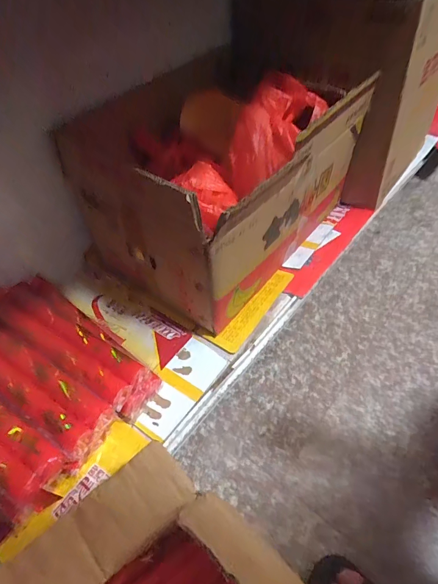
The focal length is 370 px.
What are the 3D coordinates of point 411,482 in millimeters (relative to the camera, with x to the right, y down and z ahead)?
(297, 295, 578)

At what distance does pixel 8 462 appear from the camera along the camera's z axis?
43.0 cm

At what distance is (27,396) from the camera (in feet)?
1.593

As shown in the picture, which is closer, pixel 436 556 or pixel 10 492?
pixel 10 492

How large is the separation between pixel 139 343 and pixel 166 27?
63.4cm

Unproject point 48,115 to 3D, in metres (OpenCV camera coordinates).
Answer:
(-0.439, -0.454, 0.963)

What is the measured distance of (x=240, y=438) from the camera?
0.623 meters

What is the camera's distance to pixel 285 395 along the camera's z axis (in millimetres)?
670

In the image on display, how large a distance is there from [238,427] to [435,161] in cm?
85.2

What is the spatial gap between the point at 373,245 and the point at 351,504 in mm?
557

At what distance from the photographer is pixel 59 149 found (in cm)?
52.2

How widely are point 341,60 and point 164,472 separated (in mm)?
780

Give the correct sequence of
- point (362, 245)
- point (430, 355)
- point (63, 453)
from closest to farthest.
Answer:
point (63, 453)
point (430, 355)
point (362, 245)

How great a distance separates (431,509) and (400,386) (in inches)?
7.77

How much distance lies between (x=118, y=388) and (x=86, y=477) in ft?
0.380

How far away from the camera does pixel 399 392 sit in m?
0.672

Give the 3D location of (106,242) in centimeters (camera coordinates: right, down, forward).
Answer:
(-19.3, -8.4, 64.2)

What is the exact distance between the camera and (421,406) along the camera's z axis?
65.3 centimetres

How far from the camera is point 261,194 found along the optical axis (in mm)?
447

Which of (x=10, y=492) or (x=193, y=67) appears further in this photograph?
(x=193, y=67)

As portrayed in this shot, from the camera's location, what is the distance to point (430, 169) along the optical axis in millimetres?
997

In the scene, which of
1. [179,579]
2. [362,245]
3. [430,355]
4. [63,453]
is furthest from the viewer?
[362,245]
